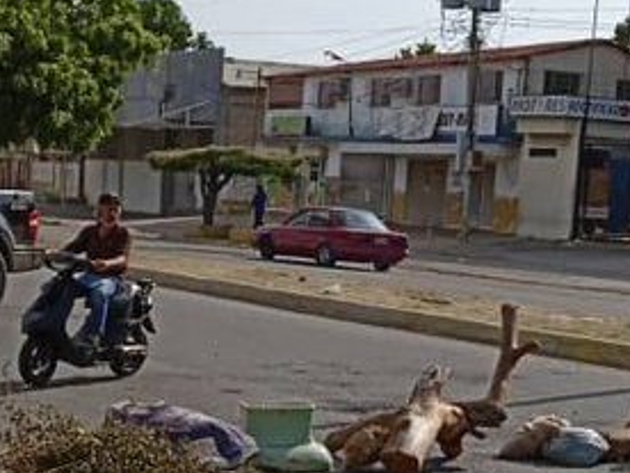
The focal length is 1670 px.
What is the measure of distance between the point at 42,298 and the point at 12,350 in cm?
236

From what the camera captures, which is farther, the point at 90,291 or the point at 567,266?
the point at 567,266

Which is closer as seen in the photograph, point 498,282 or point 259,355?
point 259,355

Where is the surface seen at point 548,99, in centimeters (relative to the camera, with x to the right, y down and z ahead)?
(748, -439, 5470)

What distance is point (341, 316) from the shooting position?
67.1ft

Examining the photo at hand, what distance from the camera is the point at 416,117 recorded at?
60.6m

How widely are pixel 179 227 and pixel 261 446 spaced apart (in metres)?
50.2

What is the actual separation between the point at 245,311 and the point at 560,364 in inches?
219

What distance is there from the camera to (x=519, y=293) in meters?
30.6

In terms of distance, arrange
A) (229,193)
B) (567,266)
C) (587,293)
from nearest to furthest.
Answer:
(587,293)
(567,266)
(229,193)

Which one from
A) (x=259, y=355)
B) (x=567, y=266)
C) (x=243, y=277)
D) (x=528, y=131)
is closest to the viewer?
(x=259, y=355)

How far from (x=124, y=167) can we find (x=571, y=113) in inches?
1002

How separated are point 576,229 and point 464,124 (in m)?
6.04

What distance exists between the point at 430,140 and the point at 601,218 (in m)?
7.32

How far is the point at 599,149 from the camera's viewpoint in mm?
55323

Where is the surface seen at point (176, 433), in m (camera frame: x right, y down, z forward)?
(-0.74, 1.05, 8.89)

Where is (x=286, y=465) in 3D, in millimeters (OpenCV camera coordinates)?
(-160, 1289, 9403)

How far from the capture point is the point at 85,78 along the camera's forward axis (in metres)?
41.1

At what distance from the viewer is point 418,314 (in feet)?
63.9

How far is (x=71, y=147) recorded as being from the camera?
42.0 metres

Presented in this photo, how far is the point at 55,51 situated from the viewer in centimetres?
4086

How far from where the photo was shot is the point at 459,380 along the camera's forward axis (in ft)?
48.2

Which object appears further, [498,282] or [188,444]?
[498,282]
